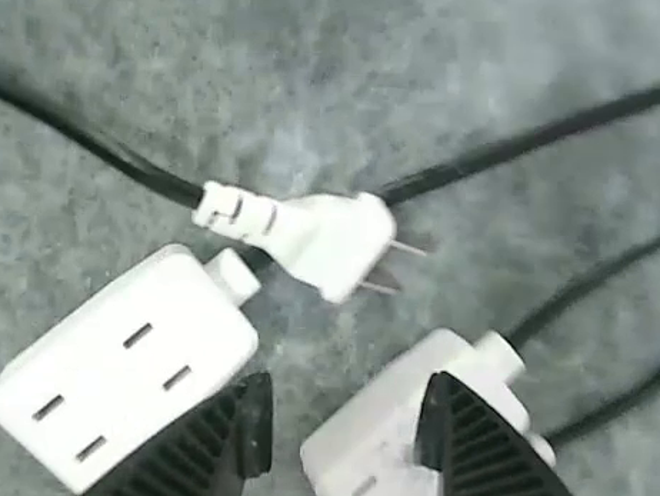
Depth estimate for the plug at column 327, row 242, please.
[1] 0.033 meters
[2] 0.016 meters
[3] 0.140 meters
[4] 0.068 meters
3
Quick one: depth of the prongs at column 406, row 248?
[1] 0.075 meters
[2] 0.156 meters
2
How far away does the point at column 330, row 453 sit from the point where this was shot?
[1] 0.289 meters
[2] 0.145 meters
2
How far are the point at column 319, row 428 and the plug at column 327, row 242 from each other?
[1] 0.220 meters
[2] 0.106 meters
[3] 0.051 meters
3
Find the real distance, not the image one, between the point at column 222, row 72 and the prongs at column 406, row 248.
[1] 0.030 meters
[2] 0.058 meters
2
